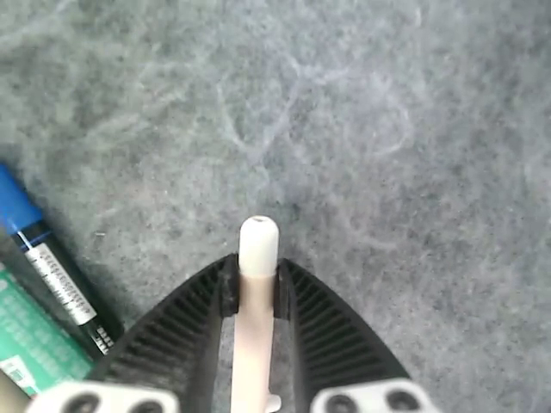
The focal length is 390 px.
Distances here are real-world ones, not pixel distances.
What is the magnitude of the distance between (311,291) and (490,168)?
0.237ft

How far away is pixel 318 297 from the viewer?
4.34 inches

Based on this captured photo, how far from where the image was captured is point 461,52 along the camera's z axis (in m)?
0.12

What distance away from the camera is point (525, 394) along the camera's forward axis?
149 millimetres

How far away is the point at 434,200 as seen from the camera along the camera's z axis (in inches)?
5.12

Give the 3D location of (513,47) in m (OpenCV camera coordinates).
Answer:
(0.071, -0.049, 0.120)

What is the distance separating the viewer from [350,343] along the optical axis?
9.2 centimetres

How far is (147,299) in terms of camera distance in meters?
0.14

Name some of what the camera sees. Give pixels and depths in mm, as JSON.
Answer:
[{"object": "white pen", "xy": [259, 237], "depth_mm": 116}]

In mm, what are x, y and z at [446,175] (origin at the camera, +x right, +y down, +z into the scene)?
(54, -11, 128)

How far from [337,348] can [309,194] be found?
0.173ft

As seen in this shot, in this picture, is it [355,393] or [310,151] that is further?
[310,151]

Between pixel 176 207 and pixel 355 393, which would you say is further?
pixel 176 207

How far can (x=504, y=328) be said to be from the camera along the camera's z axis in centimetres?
14.2

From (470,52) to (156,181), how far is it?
0.11 metres

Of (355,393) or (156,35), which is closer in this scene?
(355,393)

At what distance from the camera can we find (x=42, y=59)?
0.380 feet

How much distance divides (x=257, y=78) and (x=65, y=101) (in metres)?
0.06
